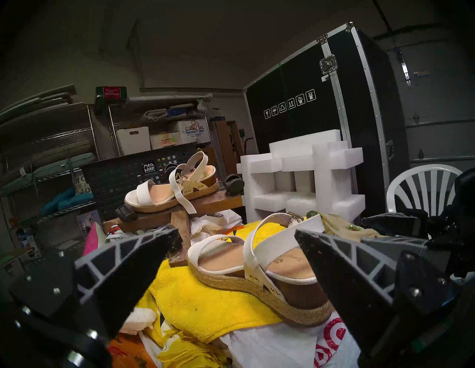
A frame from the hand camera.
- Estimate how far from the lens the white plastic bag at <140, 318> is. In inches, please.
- 9.6 in
